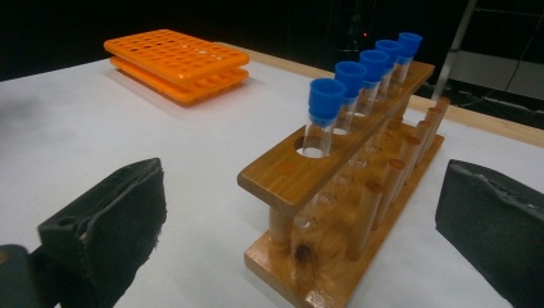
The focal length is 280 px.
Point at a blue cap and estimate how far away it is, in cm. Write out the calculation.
Location: (350, 71)
Opposite edges: (350, 62), (350, 98)
Size in pixels = 98 - 62 = 36 px
Physical size ≈ 2.0 cm
Distance from the camera = focal length × physical size / size in pixels = 280 × 2.0 / 36 = 15.6 cm
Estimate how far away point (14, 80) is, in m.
0.452
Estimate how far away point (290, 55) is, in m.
1.600
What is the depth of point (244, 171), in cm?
14.0
